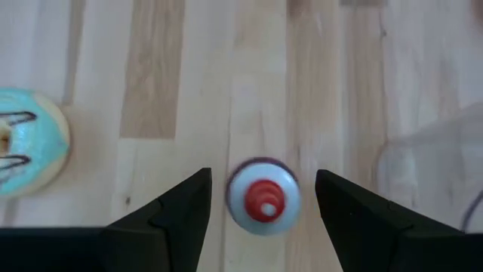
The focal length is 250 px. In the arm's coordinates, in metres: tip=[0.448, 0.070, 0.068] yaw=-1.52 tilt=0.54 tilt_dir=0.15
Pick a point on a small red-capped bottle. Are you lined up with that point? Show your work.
Small red-capped bottle: pixel (263, 199)
Where the gripper would land: (265, 179)
Gap right in the image ≈ -0.001 m
Gap up in the image ≈ -0.007 m
Image right, in the arm's axes = (cos(yaw), sin(yaw)) = (cos(-1.52), sin(-1.52)) = (0.051, -0.999)
Image up, in the arm's axes = (-sin(yaw), cos(yaw)) = (0.999, 0.051)
Move = gap right × image right + gap up × image up = -0.001 × (0.051, -0.999) + (-0.007) × (0.999, 0.051) = (-0.007, 0.001) m
Goal = tip + move = (0.448, 0.070) + (-0.007, 0.001) = (0.441, 0.071) m
Distance to move = √((-0.007)² + 0.001²) = 0.007 m
Lined up (within 0.02 m)? 0.007 < 0.02, so yes
